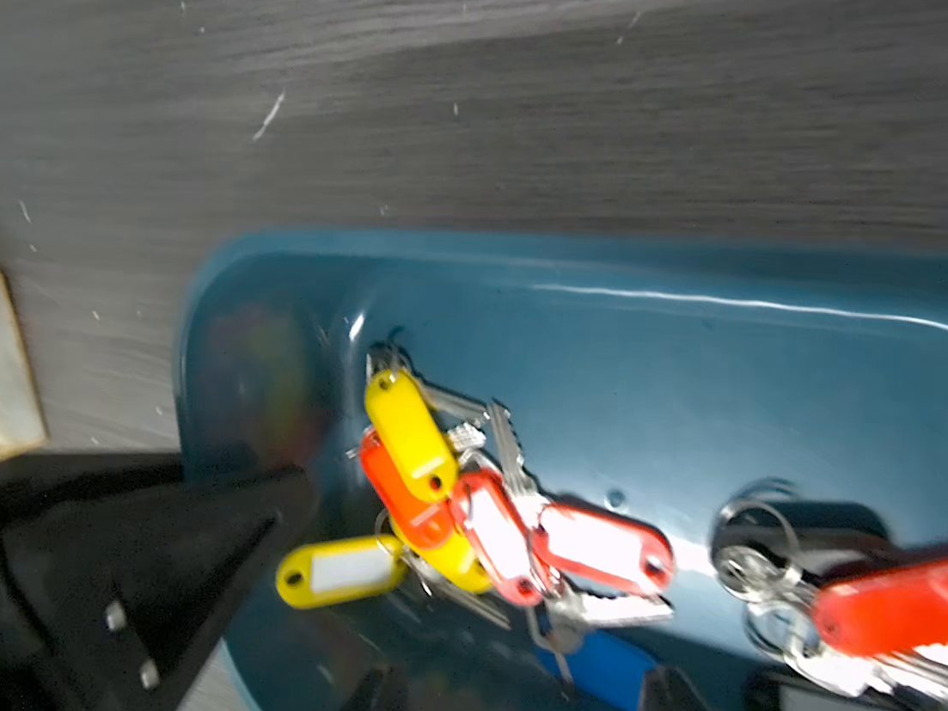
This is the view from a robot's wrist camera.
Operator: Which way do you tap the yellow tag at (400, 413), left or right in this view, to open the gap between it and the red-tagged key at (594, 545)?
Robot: Left
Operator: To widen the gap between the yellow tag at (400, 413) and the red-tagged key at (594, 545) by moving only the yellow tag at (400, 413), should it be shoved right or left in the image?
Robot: Left
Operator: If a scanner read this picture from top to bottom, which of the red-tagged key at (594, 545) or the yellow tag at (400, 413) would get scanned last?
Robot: The red-tagged key
